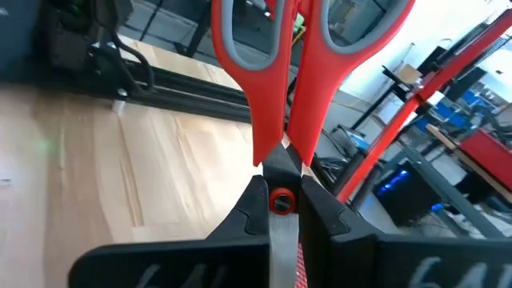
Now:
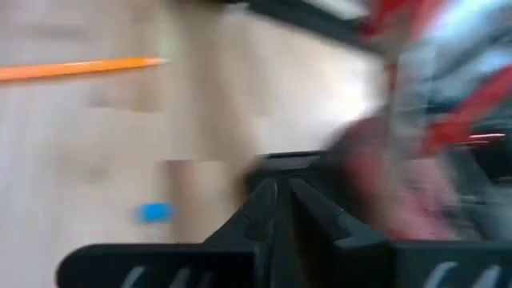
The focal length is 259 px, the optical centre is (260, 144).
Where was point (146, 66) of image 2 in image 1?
out of view
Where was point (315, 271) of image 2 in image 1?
on the gripper
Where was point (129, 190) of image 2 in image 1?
out of view
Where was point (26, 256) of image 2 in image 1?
out of view
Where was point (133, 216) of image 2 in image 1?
out of view
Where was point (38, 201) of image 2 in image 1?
out of view
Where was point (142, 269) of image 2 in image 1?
on the gripper
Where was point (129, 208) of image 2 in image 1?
out of view
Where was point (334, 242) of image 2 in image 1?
on the gripper
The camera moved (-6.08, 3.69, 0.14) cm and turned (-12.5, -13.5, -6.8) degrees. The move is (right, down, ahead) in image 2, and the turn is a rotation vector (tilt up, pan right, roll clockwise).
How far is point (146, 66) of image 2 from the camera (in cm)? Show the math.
In image 1: out of view, so can't triangulate
Depth ≈ 20.4 cm
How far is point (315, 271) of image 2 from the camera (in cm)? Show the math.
In image 1: it moves with the camera, so can't triangulate
Depth ≈ 7.1 cm
